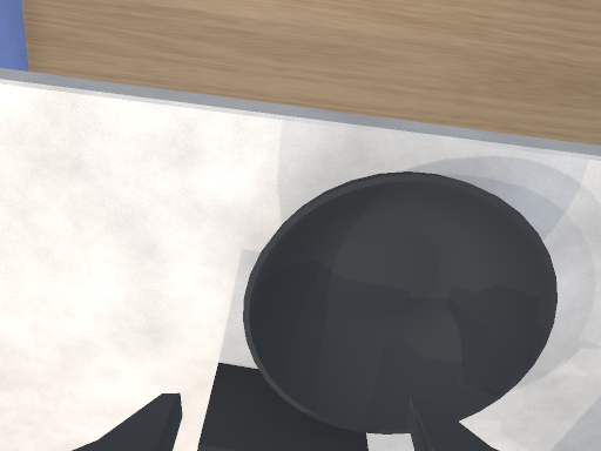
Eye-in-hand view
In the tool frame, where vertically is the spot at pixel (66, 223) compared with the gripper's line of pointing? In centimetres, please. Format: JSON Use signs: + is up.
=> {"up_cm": 0.7}
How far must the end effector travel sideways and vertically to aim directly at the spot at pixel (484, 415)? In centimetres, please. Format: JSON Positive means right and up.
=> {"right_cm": 12.4, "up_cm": -13.2}
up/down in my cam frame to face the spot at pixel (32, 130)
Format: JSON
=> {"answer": "up"}
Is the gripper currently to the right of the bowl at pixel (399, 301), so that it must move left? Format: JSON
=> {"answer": false}
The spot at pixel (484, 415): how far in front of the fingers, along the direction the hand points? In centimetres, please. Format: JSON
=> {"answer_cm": 12.8}
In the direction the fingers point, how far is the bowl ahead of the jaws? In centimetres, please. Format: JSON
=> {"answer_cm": 12.4}
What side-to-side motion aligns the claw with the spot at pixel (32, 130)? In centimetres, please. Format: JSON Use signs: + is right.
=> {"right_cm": -13.6}
